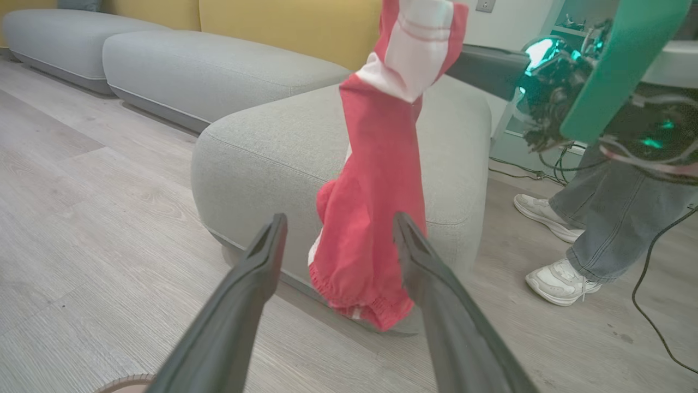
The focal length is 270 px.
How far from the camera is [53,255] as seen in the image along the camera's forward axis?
61.5 centimetres

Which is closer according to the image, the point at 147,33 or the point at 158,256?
the point at 158,256

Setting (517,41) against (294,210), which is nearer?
(294,210)

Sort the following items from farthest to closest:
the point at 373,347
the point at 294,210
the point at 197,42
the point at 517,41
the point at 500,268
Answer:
the point at 517,41 → the point at 197,42 → the point at 500,268 → the point at 373,347 → the point at 294,210

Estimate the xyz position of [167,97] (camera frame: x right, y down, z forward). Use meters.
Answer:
(-0.801, -0.405, 1.173)

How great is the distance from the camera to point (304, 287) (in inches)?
21.84

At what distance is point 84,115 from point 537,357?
2.01 meters

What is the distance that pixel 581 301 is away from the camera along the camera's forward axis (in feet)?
2.42

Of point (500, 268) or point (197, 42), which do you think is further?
point (197, 42)

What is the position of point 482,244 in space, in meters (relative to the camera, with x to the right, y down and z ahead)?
(0.461, 0.192, 0.889)

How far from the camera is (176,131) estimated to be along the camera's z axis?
1260mm

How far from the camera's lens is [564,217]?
2.976 ft

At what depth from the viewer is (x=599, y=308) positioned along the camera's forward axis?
722mm

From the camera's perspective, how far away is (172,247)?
0.70m

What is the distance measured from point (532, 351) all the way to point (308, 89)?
3.279 feet

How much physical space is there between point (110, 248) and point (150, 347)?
1.056 feet

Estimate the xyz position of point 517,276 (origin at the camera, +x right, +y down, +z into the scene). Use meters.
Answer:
(0.519, 0.269, 0.791)

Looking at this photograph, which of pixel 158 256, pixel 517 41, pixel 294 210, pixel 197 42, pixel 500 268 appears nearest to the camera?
pixel 294 210

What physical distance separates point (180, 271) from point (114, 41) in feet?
4.32

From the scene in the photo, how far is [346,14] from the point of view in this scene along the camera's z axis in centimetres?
133.1

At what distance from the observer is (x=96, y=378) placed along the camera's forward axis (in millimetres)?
434

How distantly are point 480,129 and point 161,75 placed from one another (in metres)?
1.28

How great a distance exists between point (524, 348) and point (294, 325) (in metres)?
0.54
